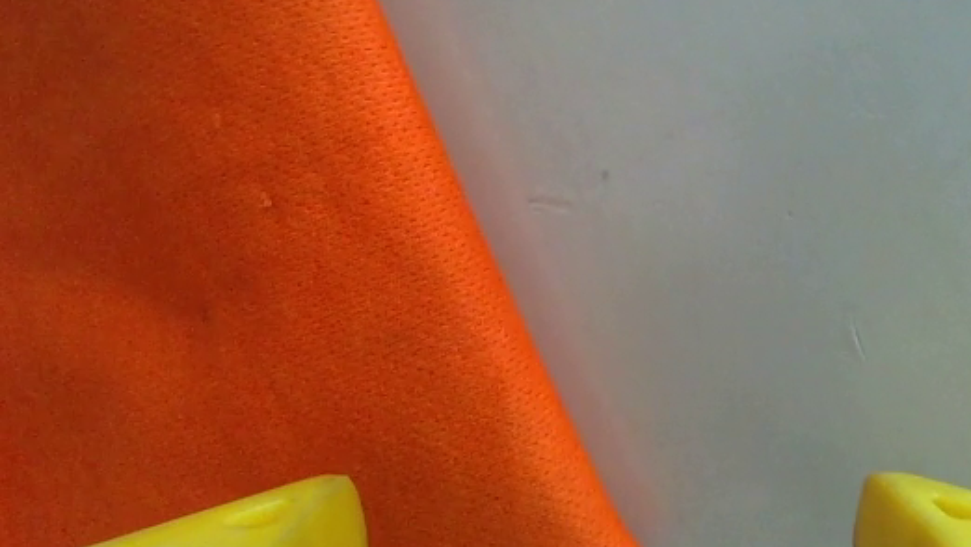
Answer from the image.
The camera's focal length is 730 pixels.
(1) How far in the gripper's pointing direction does the cloth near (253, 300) lie beyond the fingertips in millimeters?
Solution: I'd say 32 millimeters.
(2) Say the move that gets the fingers lined up with the cloth. Report lengths in millimeters.
Solution: Roughly 57 millimeters to the left and 13 millimeters up.
